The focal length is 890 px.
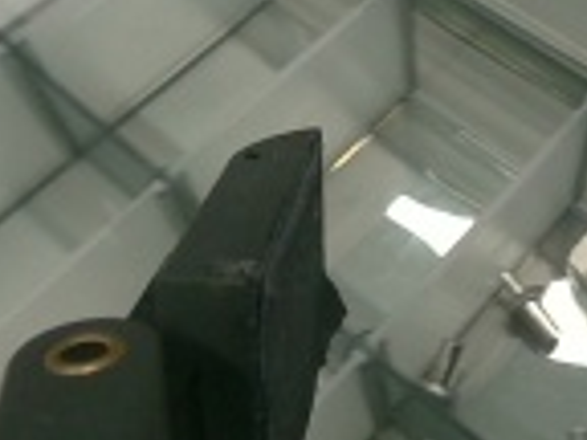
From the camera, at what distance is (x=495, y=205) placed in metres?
0.150

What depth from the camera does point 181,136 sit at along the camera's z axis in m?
0.218

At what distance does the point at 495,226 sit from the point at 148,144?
95mm

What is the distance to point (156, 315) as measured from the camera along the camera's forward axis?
0.075m

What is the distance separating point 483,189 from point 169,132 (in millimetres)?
76

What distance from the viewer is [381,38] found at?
0.608ft

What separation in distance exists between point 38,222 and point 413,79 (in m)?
0.091

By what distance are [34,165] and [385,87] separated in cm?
8.0

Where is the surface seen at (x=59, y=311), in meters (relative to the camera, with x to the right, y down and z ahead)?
(-0.039, 0.015, 0.162)

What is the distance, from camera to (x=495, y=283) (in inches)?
7.04

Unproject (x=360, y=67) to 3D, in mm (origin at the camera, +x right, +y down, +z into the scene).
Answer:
(15, -33, 187)

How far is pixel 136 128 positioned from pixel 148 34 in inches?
0.94

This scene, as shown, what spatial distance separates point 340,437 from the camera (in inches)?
6.18

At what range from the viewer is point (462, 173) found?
200 mm

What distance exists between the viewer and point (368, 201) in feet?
0.657

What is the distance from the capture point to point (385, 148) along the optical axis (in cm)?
20.6

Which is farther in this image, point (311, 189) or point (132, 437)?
point (311, 189)

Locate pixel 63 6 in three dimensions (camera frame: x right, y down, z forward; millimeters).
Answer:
(-46, -44, 187)

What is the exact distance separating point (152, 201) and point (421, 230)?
0.205ft
